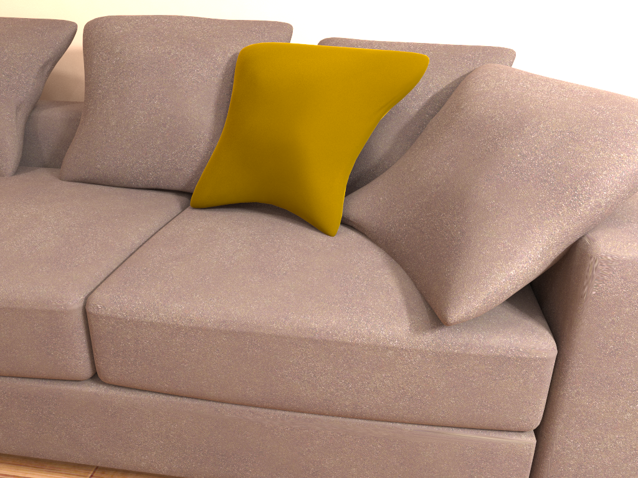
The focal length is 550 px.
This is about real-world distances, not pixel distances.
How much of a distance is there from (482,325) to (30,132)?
6.18 ft

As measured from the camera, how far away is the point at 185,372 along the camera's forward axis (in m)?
1.24

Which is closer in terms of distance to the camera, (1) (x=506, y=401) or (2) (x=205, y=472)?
(1) (x=506, y=401)

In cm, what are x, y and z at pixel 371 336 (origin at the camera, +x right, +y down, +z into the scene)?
(11, 20, 114)

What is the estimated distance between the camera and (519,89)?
1324mm

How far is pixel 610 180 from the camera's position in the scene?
1.03 meters

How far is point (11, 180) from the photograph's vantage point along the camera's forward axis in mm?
1958

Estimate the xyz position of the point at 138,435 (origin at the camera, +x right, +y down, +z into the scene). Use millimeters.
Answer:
(-439, 480, 1344)

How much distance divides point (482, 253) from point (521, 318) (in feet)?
0.65

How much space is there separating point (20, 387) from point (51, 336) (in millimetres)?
195

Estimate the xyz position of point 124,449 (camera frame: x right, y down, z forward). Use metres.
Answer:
(-0.48, 0.52, 1.37)

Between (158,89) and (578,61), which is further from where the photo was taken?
(578,61)

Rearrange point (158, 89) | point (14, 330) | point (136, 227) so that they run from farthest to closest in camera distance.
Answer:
point (158, 89) > point (136, 227) > point (14, 330)

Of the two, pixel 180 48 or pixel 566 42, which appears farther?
pixel 566 42

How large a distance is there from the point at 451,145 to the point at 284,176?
0.46m

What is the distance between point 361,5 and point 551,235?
1.54 meters

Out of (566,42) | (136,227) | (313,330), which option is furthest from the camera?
(566,42)

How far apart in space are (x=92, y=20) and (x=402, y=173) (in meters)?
1.32

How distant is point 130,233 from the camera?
154cm

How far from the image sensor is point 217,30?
188cm

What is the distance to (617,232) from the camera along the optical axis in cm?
107

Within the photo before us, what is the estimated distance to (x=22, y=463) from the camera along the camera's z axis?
148 centimetres

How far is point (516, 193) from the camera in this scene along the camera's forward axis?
1.11 metres
